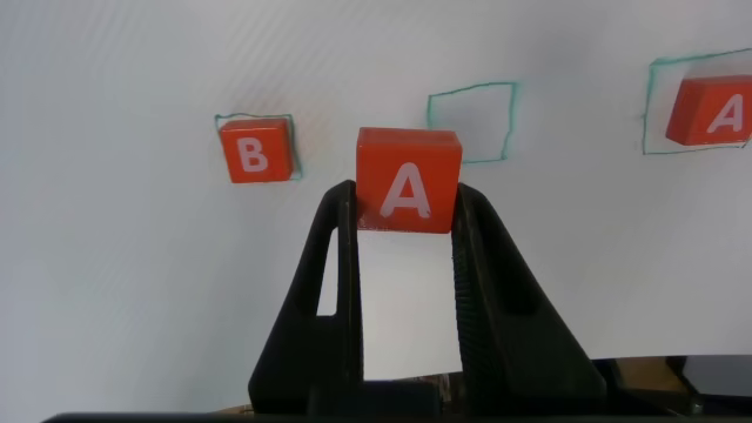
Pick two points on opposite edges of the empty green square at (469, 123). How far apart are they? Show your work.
Real size ≈ 4.3 cm
Edge pixels: (428, 127), (513, 120)
Apparent size = sqrt((513 - 428)^2 + (127 - 120)^2) = 85 px
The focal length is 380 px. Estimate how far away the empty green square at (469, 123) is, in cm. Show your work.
Depth = focal length * real size / apparent size = 380 * 4.3 / 85 = 19.2 cm
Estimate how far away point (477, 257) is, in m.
0.091
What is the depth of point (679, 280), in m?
0.240
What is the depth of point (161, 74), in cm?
18.4
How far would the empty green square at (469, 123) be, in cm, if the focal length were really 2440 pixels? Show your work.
Depth = focal length * real size / apparent size = 2440 * 4.3 / 85 = 123.4 cm
